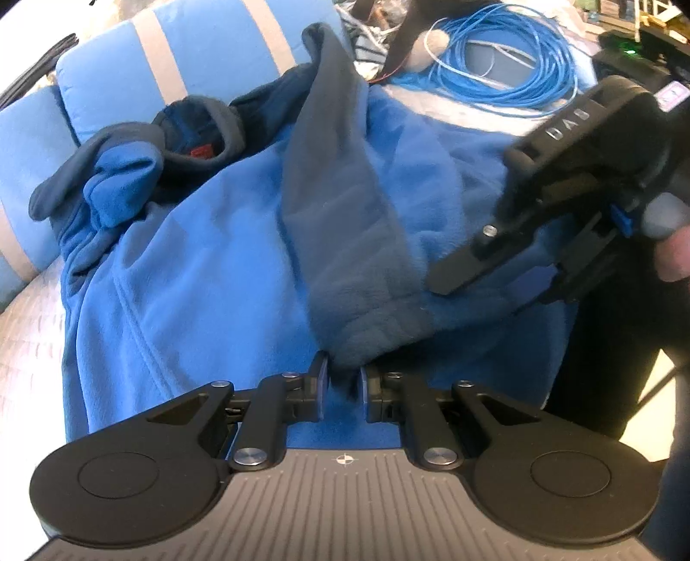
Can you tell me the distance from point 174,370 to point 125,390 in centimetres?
4.0

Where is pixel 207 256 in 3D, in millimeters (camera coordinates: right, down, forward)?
(-112, -24, 247)

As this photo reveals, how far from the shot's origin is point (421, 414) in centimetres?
7.5

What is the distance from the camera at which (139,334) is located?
195 mm

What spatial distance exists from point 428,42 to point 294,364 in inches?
25.11

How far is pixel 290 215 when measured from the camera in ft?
0.770

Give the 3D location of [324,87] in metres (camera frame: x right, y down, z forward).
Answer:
(-0.018, -0.191, 0.264)

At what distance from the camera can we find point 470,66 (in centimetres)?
49.9

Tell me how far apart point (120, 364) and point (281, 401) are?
0.170 m

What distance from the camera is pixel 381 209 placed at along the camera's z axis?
0.203 m

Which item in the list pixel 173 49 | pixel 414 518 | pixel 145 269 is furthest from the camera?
pixel 173 49

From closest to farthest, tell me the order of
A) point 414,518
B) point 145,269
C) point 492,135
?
point 414,518 → point 145,269 → point 492,135

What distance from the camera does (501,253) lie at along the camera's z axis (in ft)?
0.418

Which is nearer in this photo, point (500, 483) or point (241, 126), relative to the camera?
point (500, 483)

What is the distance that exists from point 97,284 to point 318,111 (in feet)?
0.828

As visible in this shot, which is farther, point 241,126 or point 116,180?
point 241,126

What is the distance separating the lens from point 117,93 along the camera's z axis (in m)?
0.347

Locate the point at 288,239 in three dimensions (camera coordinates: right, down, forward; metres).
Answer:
(-0.045, -0.038, 0.258)

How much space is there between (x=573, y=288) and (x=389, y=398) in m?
0.134

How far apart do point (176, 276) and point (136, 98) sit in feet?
1.250

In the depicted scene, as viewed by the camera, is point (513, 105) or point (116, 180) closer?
point (116, 180)

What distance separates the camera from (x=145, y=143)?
0.268m

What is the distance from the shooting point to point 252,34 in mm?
420
